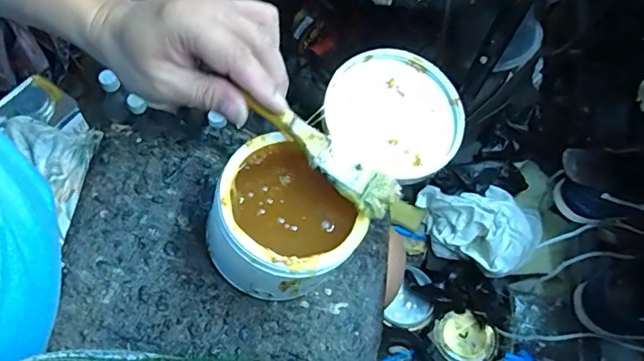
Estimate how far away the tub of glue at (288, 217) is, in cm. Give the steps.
Opposite edges: (233, 154), (341, 265)
Actual size: about 11.2 cm
Size in the image = sqrt((341 - 233)^2 + (265 - 154)^2) = 155 px
Focal length: about 510 px
Depth = focal length * actual size / size in the image = 510 * 11.2 / 155 = 36.9 cm
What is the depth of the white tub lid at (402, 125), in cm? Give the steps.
Opposite edges: (333, 73), (459, 148)
Actual size: about 11.4 cm
Size in the image = sqrt((459 - 333)^2 + (148 - 73)^2) = 147 px
Depth = focal length * actual size / size in the image = 510 * 11.4 / 147 = 39.6 cm
